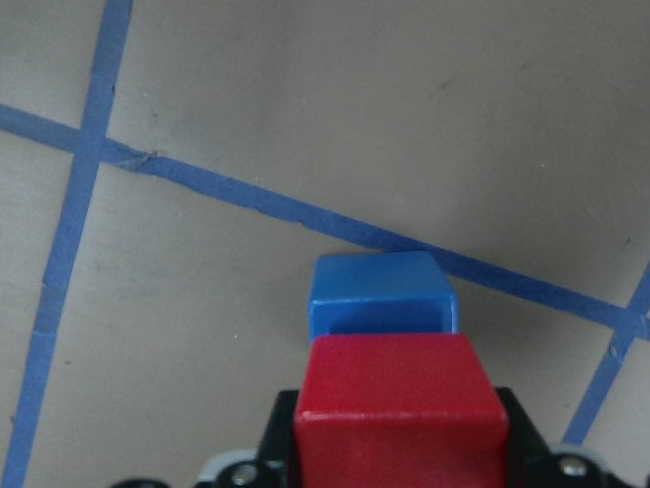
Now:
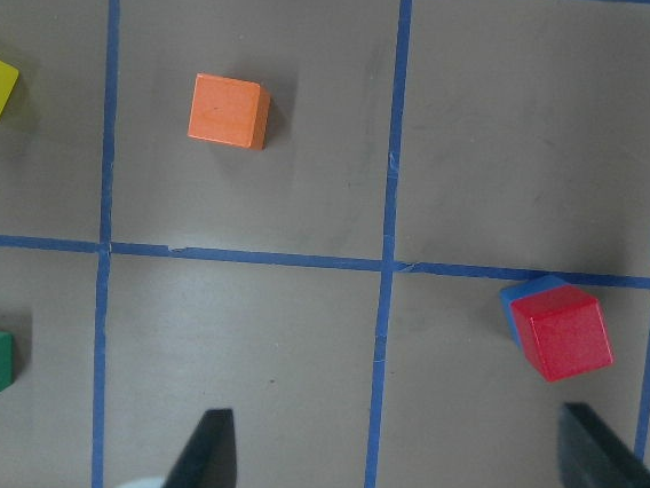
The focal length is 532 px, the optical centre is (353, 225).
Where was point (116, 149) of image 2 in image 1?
out of view
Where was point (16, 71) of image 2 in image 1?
out of view
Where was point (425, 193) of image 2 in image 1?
[206, 4]
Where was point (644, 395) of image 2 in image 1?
out of view
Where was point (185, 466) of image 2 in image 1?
on the gripper
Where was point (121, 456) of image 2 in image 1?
out of view
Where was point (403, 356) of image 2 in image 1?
[98, 338]
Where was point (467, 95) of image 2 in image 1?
out of view
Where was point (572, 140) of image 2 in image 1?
out of view
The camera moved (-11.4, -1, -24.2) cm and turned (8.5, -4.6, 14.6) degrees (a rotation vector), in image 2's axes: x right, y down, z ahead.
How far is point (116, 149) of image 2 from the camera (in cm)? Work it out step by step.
In image 1: out of view, so can't triangulate
Depth by eye ~ 45.1 cm
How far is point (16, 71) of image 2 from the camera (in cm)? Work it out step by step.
In image 1: out of view, so can't triangulate
Depth by eye ~ 43.8 cm
